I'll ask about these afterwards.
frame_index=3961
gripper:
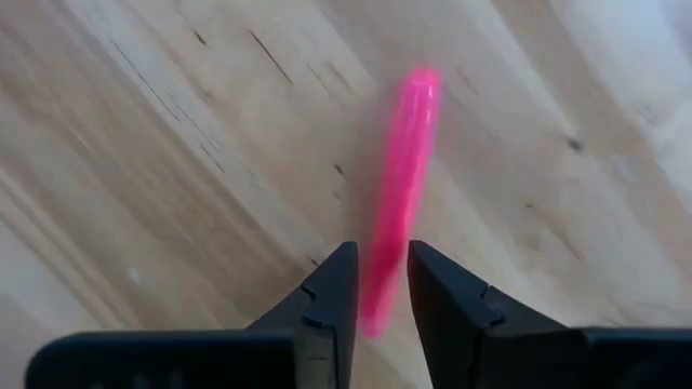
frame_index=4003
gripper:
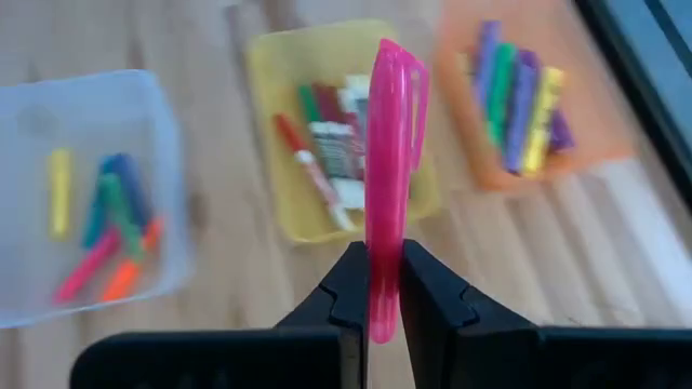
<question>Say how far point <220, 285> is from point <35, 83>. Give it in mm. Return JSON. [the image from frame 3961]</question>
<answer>{"answer_mm": 83}</answer>
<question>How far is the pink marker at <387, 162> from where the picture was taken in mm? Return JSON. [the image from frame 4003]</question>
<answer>{"answer_mm": 89}</answer>
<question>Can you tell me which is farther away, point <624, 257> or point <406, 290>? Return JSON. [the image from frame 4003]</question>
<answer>{"answer": "point <624, 257>"}</answer>
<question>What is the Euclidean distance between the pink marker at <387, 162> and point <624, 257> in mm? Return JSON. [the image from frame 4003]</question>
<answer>{"answer_mm": 363}</answer>
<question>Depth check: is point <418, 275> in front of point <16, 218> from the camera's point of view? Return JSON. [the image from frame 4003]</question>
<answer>{"answer": true}</answer>
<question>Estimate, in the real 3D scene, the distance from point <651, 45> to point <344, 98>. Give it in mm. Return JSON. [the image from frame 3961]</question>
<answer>{"answer_mm": 106}</answer>
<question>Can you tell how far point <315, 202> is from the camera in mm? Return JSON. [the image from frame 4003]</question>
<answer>{"answer_mm": 332}</answer>
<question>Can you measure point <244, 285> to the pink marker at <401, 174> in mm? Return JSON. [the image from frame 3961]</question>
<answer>{"answer_mm": 64}</answer>
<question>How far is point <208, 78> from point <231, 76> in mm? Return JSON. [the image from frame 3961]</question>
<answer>{"answer_mm": 7}</answer>
